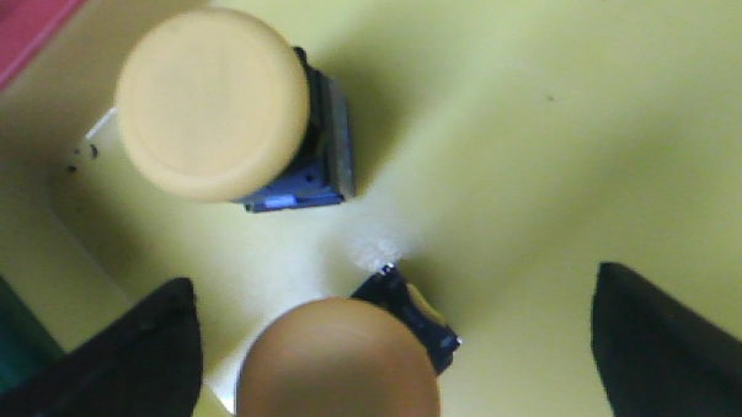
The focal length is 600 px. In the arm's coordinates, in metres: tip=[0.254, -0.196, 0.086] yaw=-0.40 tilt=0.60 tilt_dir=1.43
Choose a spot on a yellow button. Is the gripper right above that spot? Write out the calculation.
Yellow button: at (212, 101)
Spot straight below the gripper: (401, 316)
Error right in the image: about -0.032 m
Error up in the image: about 0.041 m
Image right, in the arm's axes = (cos(yaw), sin(yaw)) = (cos(-0.40), sin(-0.40)) = (0.921, -0.389)
Image up, in the arm's axes = (-sin(yaw), cos(yaw)) = (0.389, 0.921)
Move = error right * image right + error up * image up = -0.032 * (0.921, -0.389) + 0.041 * (0.389, 0.921) = (-0.014, 0.050) m
New position = tip + move = (0.254, -0.196) + (-0.014, 0.050) = (0.240, -0.146) m
Distance to move = sqrt((-0.014)^2 + 0.050^2) = 0.052 m
Lined up (within 0.02 m)? 0.052 >= 0.02, so no
